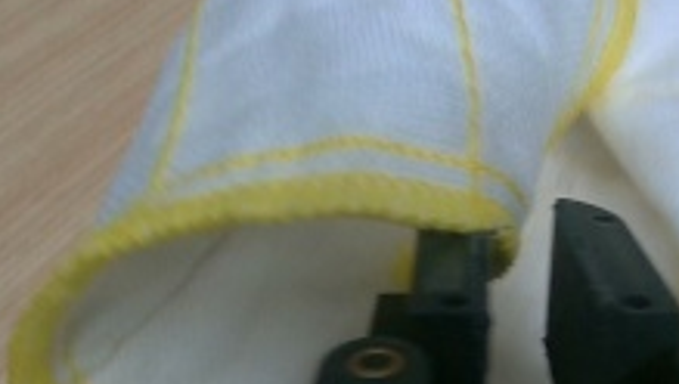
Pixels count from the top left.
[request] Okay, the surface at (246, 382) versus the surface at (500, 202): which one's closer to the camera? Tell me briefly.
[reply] The surface at (500, 202), by the look of it.
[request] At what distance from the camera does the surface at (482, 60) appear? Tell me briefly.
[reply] The camera is 98 millimetres from the surface at (482, 60).
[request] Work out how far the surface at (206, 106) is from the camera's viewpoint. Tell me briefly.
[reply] I'd say 100 millimetres.
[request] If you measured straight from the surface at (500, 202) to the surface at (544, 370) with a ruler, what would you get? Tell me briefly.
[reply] Around 34 millimetres.
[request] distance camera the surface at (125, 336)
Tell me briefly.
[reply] 118 millimetres.
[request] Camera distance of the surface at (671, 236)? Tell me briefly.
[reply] I'd estimate 104 millimetres.
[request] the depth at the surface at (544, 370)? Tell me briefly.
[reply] That's 106 millimetres.
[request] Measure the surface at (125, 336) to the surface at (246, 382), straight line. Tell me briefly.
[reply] They're about 22 millimetres apart.
